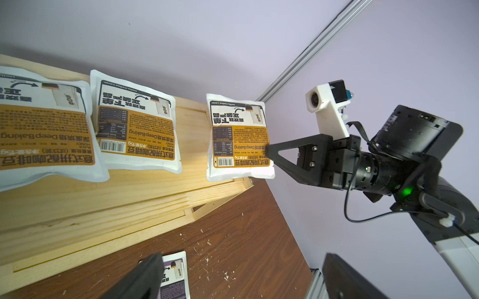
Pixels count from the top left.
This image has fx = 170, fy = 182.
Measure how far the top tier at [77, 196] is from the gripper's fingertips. 15.6 cm.
